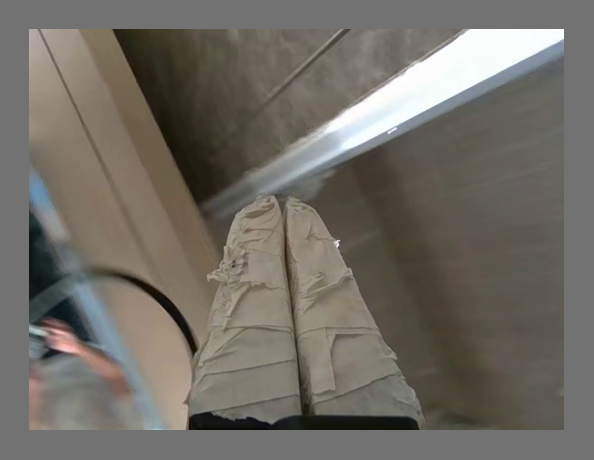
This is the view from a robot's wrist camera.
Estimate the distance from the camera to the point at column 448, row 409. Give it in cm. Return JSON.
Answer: {"estimate_cm": 161}
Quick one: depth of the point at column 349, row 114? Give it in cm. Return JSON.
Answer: {"estimate_cm": 42}
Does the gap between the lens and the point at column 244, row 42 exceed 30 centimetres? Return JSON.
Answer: {"estimate": true}
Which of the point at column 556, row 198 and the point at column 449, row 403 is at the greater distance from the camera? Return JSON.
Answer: {"estimate": "point at column 449, row 403"}
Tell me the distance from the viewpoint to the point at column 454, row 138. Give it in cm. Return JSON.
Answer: {"estimate_cm": 123}
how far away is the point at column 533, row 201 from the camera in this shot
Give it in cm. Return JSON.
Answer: {"estimate_cm": 115}
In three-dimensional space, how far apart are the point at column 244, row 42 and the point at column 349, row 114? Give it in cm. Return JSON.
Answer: {"estimate_cm": 16}
